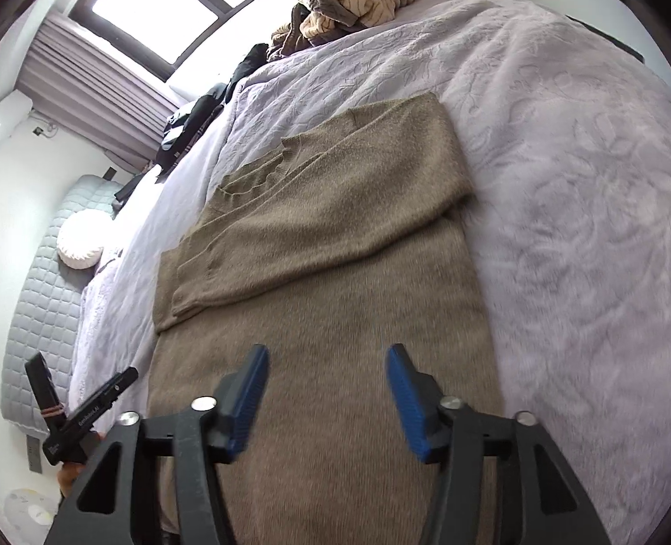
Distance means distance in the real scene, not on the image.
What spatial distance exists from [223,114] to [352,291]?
30.45 inches

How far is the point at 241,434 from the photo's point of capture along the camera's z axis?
0.07 meters

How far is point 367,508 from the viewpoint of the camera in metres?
0.09

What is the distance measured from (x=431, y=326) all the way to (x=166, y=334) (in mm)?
344

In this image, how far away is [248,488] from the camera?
0.443ft

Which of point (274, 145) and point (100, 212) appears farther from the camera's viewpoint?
point (100, 212)

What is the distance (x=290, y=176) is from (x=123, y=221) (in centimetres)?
125.3

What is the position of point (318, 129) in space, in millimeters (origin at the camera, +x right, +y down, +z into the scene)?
(-19, -174, 299)

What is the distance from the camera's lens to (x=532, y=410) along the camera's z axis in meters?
0.08

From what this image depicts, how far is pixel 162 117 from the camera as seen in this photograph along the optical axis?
55.44 inches

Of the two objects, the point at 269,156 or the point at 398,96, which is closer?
the point at 398,96

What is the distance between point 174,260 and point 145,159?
202.1 centimetres

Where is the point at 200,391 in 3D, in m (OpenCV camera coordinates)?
(-0.132, 0.116, 0.224)

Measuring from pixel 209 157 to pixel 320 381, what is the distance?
1.851 feet

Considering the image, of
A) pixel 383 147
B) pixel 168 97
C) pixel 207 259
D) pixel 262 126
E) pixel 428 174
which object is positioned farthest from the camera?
pixel 168 97

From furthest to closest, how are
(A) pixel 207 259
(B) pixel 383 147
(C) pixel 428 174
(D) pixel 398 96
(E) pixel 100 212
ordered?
(E) pixel 100 212 > (A) pixel 207 259 > (D) pixel 398 96 > (B) pixel 383 147 > (C) pixel 428 174

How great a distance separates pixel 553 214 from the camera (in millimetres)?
116

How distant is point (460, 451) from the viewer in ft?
0.18

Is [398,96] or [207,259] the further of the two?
[207,259]

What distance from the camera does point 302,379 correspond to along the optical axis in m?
0.17

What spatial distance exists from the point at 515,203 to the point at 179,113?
119.7 cm

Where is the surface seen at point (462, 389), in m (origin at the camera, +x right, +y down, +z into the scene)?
(0.060, 0.054, 0.108)

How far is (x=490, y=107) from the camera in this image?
0.17m
